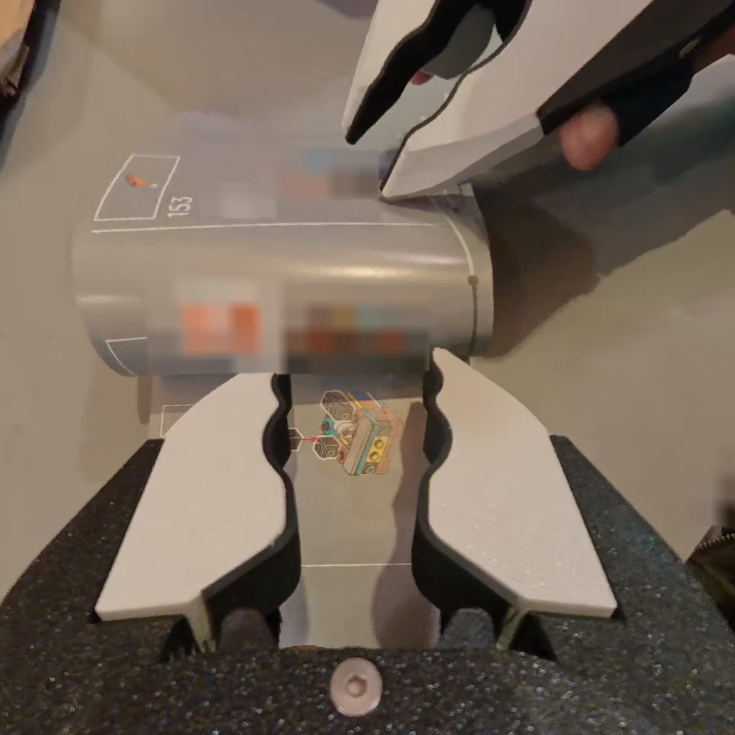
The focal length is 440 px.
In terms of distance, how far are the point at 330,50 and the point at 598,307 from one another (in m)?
0.202

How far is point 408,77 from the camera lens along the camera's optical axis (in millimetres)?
161

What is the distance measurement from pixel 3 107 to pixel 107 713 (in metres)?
0.308

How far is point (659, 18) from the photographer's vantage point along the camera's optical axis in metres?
0.114

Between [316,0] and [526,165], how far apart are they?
6.54 inches

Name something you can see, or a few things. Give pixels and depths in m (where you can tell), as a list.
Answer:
- grey instruction booklet [290, 263]
- printed brick drawing [355, 432]: 0.169 m

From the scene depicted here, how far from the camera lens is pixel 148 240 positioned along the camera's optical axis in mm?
136

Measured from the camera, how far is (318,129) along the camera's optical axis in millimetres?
230

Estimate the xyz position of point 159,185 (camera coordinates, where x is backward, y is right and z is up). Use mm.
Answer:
(-157, -74, 64)

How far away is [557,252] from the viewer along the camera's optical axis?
20.2 centimetres

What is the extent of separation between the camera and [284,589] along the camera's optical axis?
0.241 feet

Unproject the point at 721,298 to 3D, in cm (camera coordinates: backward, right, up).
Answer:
(-19.2, 15.2, 2.9)

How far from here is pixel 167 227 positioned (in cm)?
14.0

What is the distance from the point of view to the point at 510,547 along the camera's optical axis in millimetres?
68
